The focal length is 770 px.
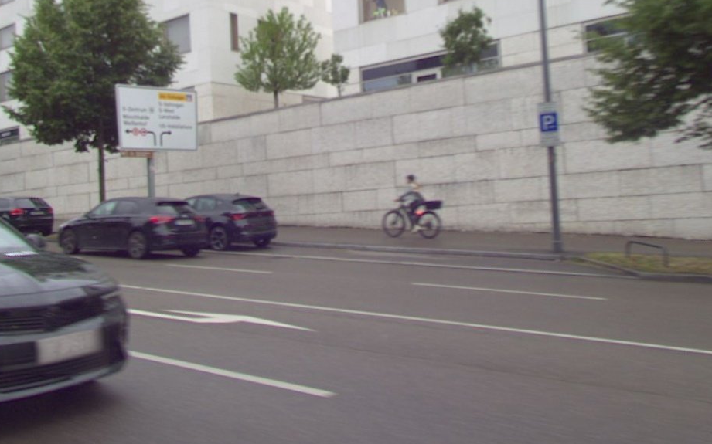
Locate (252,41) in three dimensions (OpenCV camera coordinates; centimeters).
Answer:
(-549, -928, 3993)

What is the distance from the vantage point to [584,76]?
21584 millimetres

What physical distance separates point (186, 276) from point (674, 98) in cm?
901

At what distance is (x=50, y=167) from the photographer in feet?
123

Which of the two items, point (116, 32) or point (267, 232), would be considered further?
point (116, 32)

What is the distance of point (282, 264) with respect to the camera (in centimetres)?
1755

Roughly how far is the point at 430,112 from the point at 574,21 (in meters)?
6.40

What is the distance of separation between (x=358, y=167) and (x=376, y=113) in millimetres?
1927

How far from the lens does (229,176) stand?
98.6 ft

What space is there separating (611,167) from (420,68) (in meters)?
11.0

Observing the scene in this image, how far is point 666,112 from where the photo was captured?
1367cm

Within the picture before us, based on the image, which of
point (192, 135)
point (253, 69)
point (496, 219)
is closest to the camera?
point (496, 219)

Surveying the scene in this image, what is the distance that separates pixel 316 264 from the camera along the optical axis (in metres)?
17.2

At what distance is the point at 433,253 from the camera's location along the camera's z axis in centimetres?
1835

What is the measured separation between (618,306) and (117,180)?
28203 millimetres

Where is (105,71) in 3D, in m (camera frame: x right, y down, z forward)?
(-8.19, -4.77, 24.51)

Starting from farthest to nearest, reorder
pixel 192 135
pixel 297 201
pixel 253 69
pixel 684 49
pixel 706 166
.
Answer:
pixel 253 69 > pixel 297 201 > pixel 192 135 > pixel 706 166 > pixel 684 49

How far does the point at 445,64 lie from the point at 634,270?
40.6 feet

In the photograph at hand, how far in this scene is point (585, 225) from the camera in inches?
858

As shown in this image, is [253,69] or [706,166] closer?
[706,166]

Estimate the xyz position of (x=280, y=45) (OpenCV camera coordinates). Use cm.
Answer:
(-350, -789, 3489)

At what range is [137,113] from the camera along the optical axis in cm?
2375

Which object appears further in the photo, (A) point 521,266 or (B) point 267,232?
(B) point 267,232
